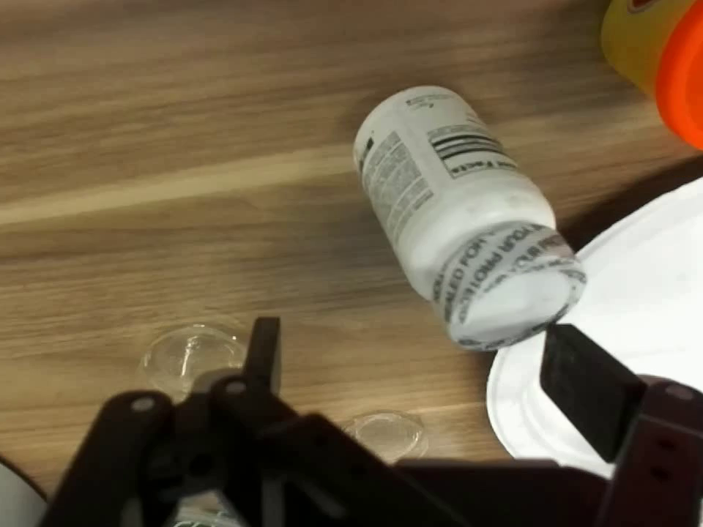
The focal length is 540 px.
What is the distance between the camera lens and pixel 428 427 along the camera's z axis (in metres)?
0.32

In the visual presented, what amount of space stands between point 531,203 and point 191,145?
5.08 inches

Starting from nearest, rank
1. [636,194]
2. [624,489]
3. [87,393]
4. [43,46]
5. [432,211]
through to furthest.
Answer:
[624,489]
[432,211]
[43,46]
[636,194]
[87,393]

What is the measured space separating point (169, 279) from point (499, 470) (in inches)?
7.15

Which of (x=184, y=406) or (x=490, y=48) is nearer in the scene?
(x=184, y=406)

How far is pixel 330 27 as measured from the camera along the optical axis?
185mm

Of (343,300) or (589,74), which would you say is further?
(343,300)

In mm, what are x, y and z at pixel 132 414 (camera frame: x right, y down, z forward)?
(-43, 30, 102)

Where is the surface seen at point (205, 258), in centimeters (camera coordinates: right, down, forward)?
(-6.5, -0.2, 23.4)

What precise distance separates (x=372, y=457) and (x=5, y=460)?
0.32 m

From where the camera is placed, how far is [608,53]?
0.633 ft

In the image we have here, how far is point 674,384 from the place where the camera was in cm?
12.3

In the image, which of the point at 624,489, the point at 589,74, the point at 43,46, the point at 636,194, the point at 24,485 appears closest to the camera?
the point at 624,489

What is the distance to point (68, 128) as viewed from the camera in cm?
19.5

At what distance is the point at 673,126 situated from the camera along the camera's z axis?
0.16 metres

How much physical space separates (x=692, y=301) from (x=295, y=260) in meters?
0.19

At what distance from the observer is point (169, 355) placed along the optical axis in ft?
0.87

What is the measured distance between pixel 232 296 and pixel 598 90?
17.2 centimetres

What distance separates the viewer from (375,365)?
0.28m

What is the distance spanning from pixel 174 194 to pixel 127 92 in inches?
1.69

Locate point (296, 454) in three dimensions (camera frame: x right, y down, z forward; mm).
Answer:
(-9, 32, 88)

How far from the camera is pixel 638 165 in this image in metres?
0.23

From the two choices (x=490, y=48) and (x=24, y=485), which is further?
(x=24, y=485)
